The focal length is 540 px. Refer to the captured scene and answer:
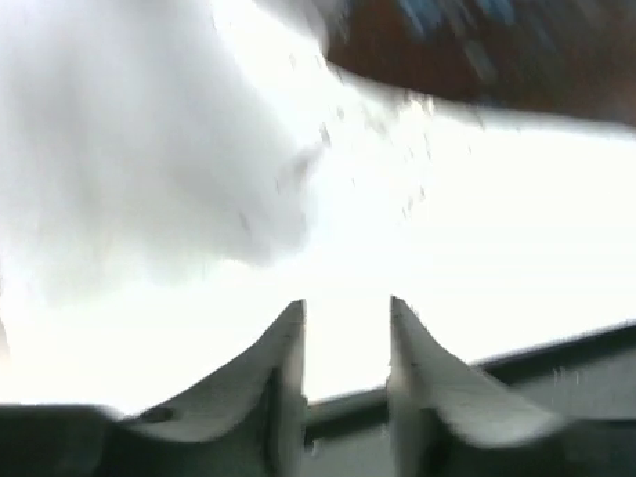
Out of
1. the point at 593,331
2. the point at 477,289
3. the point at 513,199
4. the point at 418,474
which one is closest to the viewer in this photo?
the point at 418,474

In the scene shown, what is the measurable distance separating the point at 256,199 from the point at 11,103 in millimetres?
57

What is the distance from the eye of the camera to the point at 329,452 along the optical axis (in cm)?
22.1

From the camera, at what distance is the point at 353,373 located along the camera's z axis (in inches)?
7.89

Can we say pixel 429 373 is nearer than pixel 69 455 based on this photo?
No

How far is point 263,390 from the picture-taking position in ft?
0.285

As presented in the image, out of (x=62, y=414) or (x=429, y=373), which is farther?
(x=429, y=373)

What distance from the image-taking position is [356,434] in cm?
22.3

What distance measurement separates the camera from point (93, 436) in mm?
37

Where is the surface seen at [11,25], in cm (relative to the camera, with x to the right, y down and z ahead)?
(-5.5, -3.8, 10.1)

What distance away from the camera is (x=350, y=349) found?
0.191m

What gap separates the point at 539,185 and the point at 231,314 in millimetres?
111

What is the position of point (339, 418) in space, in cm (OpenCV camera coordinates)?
(0.9, 7.2, 21.6)

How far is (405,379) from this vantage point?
94 millimetres

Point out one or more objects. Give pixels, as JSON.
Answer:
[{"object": "tie", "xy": [566, 22]}]

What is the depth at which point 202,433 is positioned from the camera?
0.065m

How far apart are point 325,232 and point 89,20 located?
0.079 metres

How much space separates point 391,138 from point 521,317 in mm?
118
